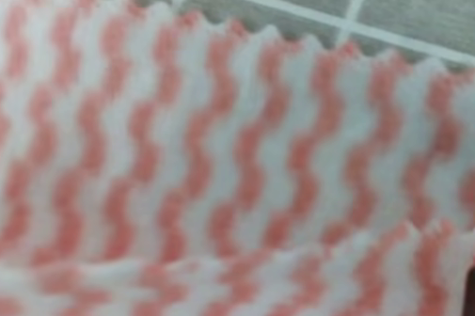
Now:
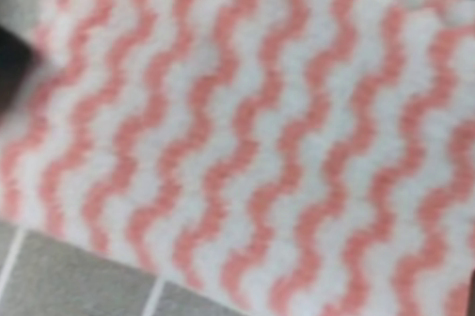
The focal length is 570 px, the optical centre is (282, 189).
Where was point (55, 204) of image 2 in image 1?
out of view
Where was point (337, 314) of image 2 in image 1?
out of view
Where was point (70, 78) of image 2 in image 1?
out of view
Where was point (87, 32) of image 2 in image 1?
out of view
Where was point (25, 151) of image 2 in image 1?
out of view
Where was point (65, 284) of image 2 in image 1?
out of view
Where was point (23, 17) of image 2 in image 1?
out of view
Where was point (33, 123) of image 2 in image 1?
out of view
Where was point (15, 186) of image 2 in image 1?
out of view
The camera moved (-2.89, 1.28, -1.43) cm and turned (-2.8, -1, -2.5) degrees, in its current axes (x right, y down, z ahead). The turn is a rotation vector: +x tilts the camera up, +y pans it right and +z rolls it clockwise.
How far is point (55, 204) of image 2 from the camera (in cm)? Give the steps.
In image 1: out of view, so can't triangulate
Depth by eye ≈ 17.9 cm
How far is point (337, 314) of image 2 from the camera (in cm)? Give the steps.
In image 1: out of view, so can't triangulate
Depth by eye ≈ 16.6 cm
